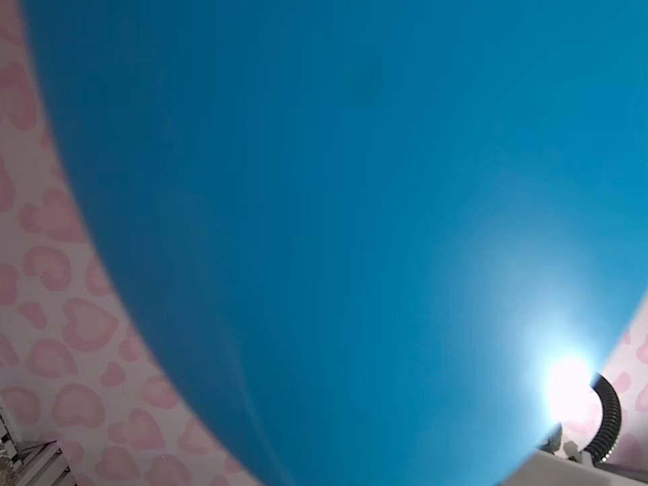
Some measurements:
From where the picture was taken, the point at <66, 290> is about 64.5 cm away.
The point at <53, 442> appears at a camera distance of 67.9 cm.
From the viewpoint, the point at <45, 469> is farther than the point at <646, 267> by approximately 57.9 cm.
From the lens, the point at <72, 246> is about 63.4 cm away.
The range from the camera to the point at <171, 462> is 68.1 cm.
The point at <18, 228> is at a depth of 62.9 cm.
